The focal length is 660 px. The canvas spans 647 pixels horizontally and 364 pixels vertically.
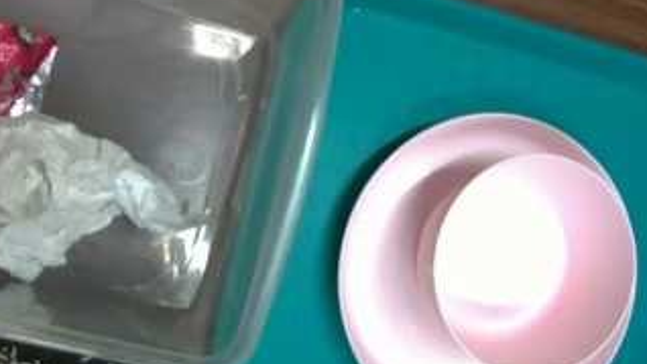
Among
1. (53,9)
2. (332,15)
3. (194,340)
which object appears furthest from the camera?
(53,9)

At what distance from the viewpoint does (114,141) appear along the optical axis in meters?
0.354

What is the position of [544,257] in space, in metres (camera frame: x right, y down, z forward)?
(0.133, 0.047, 0.420)

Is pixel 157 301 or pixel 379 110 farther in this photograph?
pixel 379 110

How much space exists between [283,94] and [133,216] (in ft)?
0.322

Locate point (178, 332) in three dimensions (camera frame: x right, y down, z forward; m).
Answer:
(-0.077, 0.080, 0.339)

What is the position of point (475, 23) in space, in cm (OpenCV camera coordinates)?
(8.7, -9.2, 41.0)

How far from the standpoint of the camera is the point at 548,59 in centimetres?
43.2

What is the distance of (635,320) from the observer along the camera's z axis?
1.448 feet

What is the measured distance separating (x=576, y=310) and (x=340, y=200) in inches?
6.08

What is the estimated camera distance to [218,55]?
1.222 feet

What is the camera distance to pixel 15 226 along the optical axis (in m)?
0.309

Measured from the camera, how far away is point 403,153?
0.383m

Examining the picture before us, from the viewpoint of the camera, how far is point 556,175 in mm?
394

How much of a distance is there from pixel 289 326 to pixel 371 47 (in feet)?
0.554

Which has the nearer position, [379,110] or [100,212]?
[100,212]

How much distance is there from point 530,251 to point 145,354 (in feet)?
0.833

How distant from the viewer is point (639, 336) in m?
0.442

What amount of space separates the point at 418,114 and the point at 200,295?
167 millimetres

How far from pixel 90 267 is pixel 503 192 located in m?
0.246

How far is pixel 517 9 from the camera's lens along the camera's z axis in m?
0.431

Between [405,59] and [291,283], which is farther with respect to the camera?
[405,59]

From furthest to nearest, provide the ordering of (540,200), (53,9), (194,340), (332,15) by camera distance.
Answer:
1. (540,200)
2. (53,9)
3. (194,340)
4. (332,15)
